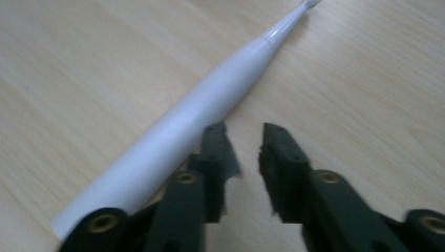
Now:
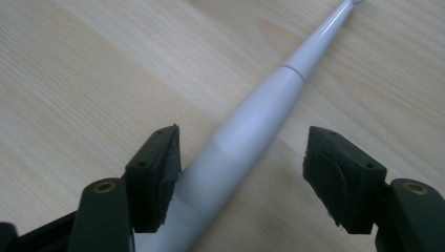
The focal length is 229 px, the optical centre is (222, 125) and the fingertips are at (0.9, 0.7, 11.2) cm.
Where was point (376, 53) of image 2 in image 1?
[326, 45]
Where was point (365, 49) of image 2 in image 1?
[319, 42]
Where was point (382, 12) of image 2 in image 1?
[329, 20]
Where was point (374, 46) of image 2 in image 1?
[325, 41]
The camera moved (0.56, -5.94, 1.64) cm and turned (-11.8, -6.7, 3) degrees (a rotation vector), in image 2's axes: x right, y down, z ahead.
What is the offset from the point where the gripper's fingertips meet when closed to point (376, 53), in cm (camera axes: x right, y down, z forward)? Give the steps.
In image 1: (326, 45)
Lens distortion: small
Without the rotation = (326, 45) rotated by (11.8, 6.7, -3) degrees = (368, -28)
Parallax in y = -28 - 53 = -81 px
Pixels from centre = -28 - 125 = -153 px
Depth = (focal length * move down - pixels from centre * move ahead) / parallax = (229 * (-5.94) - (-153) * 1.64) / (-81) = (-1360.26 - (-250.92)) / (-81) = -1109.34 / (-81) = 13.7 cm
Right of the camera = (x - centre x) * depth / focal length = (376 - 222) * 13.7 / 229 = 9.2 cm
Down from the camera = (y - centre y) * depth / focal length = (53 - 125) * 13.7 / 229 = -4.3 cm
Offset = (right, down, depth) - fingertips = (9.2, -4.3, 13.7) - (0.9, 0.7, 11.2) = (8.3, -5.0, 2.5) cm
If I closed now, would that point be between the fingertips? no
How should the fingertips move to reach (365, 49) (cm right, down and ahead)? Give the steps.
In image 1: (319, 42)
Lens distortion: small
Without the rotation = (319, 42) rotated by (11.8, 6.7, -3) degrees = (359, -31)
Parallax in y = -31 - 49 = -80 px
Pixels from centre = -31 - 125 = -156 px
Depth = (focal length * move down - pixels from centre * move ahead) / parallax = (229 * (-5.94) - (-156) * 1.64) / (-80) = (-1360.26 - (-255.84)) / (-80) = -1104.42 / (-80) = 13.8 cm
Right of the camera ≈ 8.8 cm
Down from the camera ≈ -4.6 cm
Offset = (right, down, depth) - fingertips = (8.8, -4.6, 13.8) - (0.9, 0.7, 11.2) = (7.9, -5.3, 2.6) cm
If I closed now, would that point be between the fingertips? no
